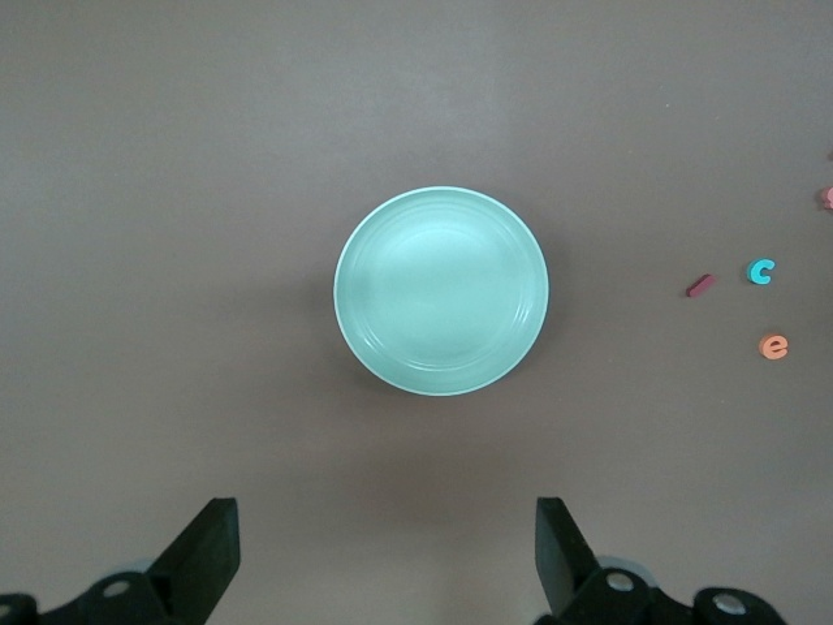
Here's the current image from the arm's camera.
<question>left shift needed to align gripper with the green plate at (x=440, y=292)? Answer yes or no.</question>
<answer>No</answer>
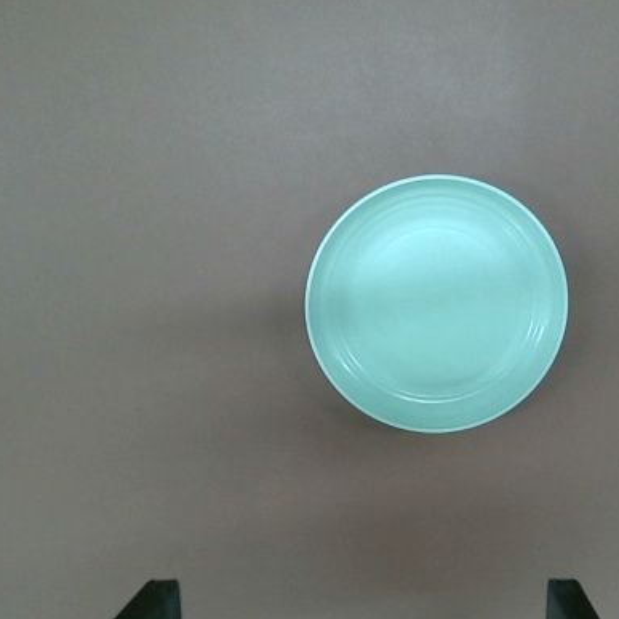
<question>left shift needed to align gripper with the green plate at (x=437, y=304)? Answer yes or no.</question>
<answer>No</answer>
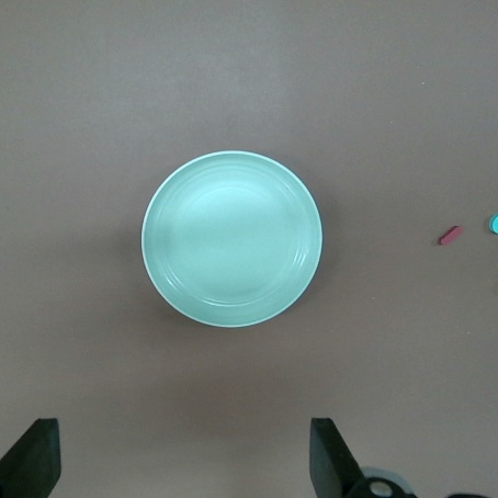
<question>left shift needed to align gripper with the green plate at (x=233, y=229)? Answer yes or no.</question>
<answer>No</answer>
